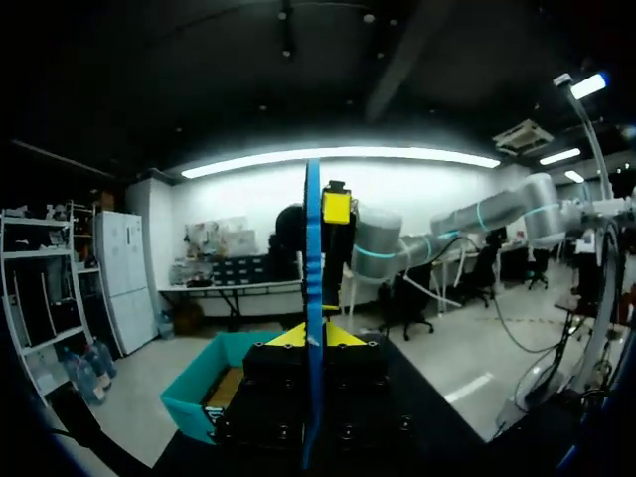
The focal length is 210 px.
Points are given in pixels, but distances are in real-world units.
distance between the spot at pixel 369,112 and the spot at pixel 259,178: 1.95 metres
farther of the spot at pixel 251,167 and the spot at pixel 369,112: The spot at pixel 251,167
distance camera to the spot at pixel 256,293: 3.14 metres
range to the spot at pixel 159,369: 1.52 metres
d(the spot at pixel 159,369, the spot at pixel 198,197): 2.75 metres
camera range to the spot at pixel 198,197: 3.12 metres
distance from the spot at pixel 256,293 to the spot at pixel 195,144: 2.71 metres
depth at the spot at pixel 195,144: 2.78 metres
